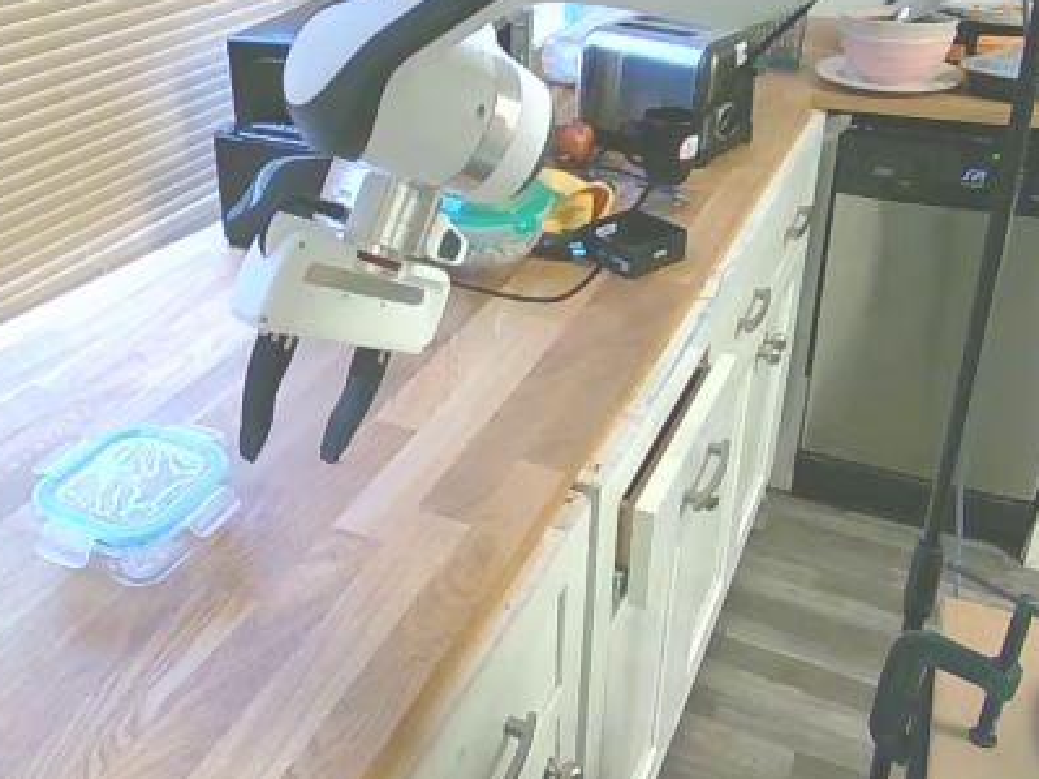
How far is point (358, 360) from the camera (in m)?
0.81
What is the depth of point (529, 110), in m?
0.65
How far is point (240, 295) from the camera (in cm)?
70.0
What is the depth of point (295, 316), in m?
0.71
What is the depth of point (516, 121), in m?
0.64
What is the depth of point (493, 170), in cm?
65.1
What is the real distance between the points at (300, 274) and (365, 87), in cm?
16.3
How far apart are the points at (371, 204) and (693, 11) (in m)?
0.28
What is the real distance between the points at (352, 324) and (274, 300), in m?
0.09
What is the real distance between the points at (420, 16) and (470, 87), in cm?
8.7
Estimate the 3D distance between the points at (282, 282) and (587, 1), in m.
0.28
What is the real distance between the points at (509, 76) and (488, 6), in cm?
11.9
